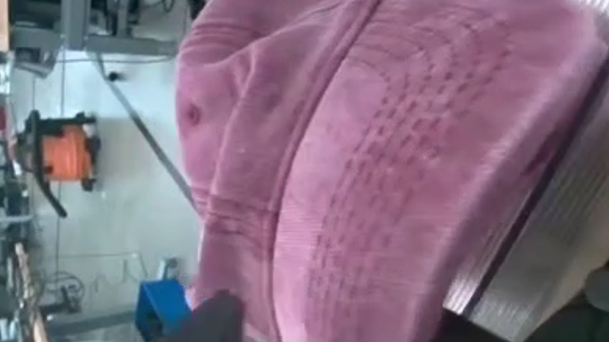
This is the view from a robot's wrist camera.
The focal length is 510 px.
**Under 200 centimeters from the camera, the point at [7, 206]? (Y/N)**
N

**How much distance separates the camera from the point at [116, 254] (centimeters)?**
Somewhere near 339.2 centimeters.

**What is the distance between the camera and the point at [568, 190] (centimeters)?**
23.2 centimeters.

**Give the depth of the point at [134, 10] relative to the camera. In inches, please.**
Depth: 103.5 inches.

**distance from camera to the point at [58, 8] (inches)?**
Roughly 94.5 inches from the viewpoint.

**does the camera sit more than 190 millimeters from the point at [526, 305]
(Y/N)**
Y

